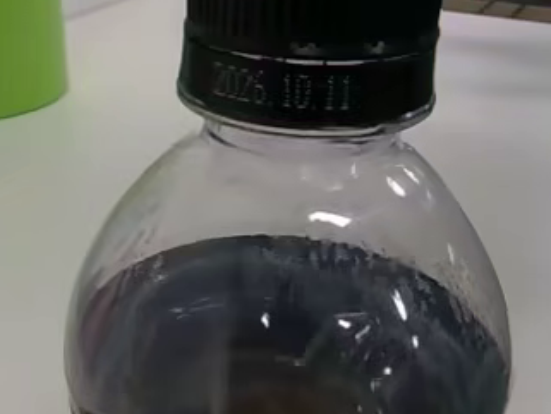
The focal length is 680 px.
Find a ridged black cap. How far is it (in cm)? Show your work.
Position in the image: (275, 9)
Opposite edges: (187, 2), (436, 19)
Size in the image = sqrt((436 - 187)^2 + (19 - 2)^2) = 250 px
True size: about 2.8 cm
Distance = focal length * true size / size in the image = 680 * 2.8 / 250 = 7.6 cm
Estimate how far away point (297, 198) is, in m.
0.08
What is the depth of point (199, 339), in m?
0.09
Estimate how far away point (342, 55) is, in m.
0.07
